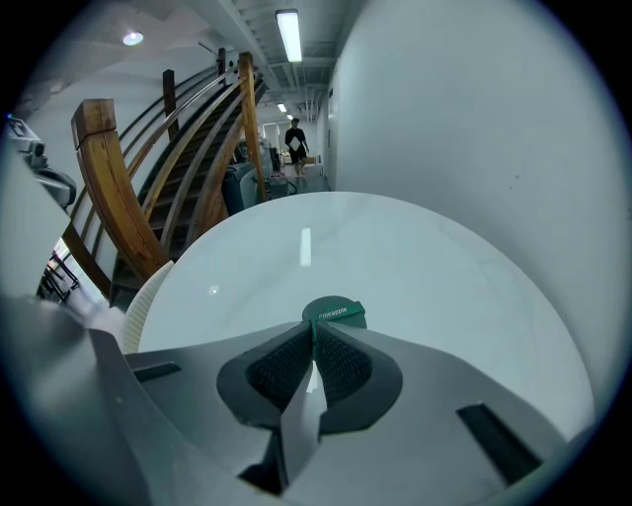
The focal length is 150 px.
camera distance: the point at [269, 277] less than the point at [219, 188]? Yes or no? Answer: yes
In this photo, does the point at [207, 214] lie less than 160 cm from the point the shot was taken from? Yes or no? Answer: yes
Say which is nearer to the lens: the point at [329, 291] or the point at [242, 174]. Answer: The point at [329, 291], I think.
